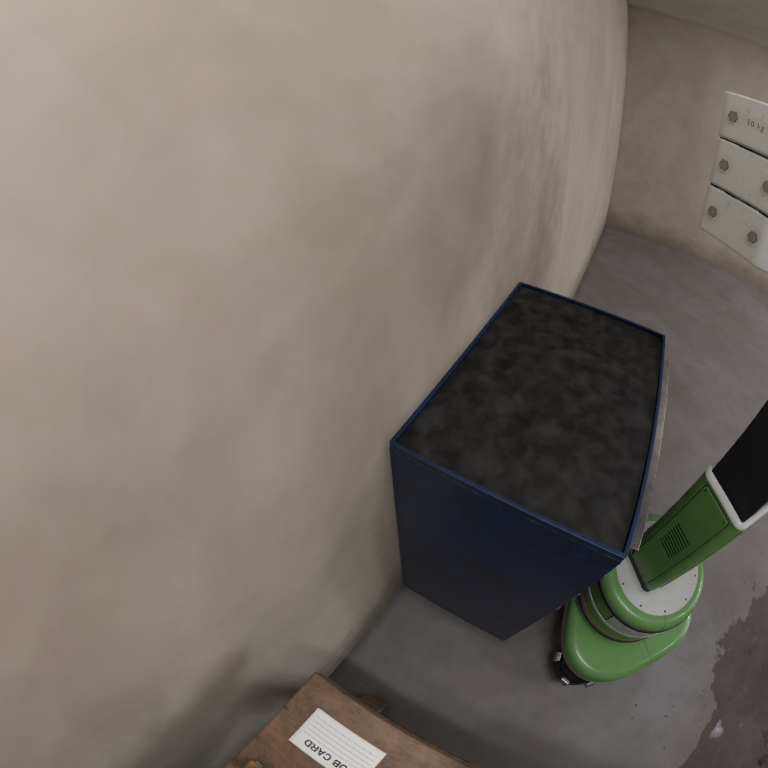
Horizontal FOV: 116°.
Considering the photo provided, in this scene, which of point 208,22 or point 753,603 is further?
point 753,603

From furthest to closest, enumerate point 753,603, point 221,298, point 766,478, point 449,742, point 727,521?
point 753,603, point 449,742, point 727,521, point 766,478, point 221,298

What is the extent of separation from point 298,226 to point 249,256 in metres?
0.060

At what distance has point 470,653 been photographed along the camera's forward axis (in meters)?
1.131

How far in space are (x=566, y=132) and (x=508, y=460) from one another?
1142 millimetres

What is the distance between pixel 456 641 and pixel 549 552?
2.889ft

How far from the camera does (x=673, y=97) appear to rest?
238.1cm

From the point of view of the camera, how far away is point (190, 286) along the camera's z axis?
259 millimetres

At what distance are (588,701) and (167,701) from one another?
54.64 inches

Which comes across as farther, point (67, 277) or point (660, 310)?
point (660, 310)

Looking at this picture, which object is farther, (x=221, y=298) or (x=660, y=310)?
(x=660, y=310)

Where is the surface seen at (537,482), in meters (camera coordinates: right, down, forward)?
(0.263, 0.169, 0.600)

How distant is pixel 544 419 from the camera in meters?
0.695

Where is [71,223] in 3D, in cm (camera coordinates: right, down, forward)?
(-19.1, -9.8, 16.2)

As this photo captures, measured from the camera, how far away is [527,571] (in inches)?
26.73

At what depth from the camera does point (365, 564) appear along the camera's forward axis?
866 mm

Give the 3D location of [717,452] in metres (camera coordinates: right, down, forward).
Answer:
(1.926, 0.396, 1.575)

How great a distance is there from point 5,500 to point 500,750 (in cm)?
152.5

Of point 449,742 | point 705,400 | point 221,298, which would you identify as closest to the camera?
point 221,298

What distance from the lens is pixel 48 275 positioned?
6.38 inches

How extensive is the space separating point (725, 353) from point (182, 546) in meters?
3.450

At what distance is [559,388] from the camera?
750 mm

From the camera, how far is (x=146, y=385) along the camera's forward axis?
0.255m
